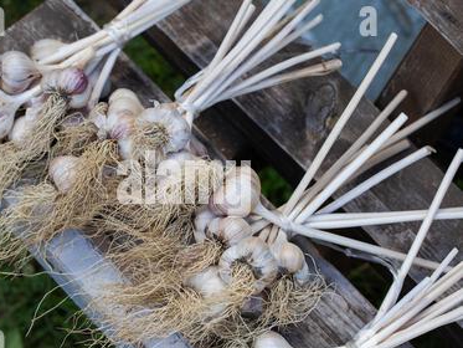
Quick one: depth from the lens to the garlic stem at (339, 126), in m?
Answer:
~1.008 meters
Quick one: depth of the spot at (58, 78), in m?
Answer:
~1.002 meters
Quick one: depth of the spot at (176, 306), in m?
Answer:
~0.935 meters
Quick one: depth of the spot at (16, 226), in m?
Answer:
~0.992 meters
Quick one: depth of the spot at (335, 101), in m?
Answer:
~1.067 meters
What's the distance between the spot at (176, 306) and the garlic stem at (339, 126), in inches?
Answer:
~8.1 inches
